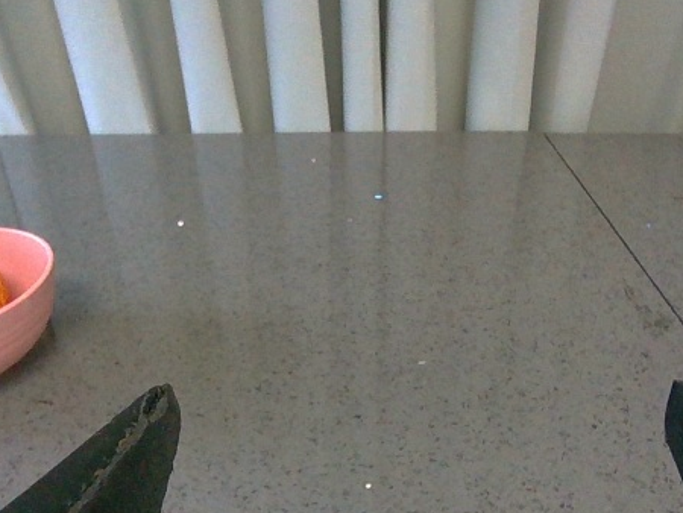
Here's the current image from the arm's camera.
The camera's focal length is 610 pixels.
### Where along the depth axis is the spot at pixel 486,28, counting from the camera?
a) 45 cm
b) 153 cm
c) 102 cm
d) 67 cm
d

### What's the range from the camera to the spot at pixel 2,125?
a) 37 cm
b) 75 cm
b

### Distance from the spot at pixel 387,409 to the spot at pixel 20,264?
a) 25 cm
b) 11 cm
a

### Is the distance from the camera to the spot at pixel 557,283 smaller than the distance from the camera to the spot at pixel 296,399?
a) Yes
b) No
b

### What's the camera depth reading for the spot at pixel 387,409?
a) 32 cm
b) 20 cm
c) 13 cm
a

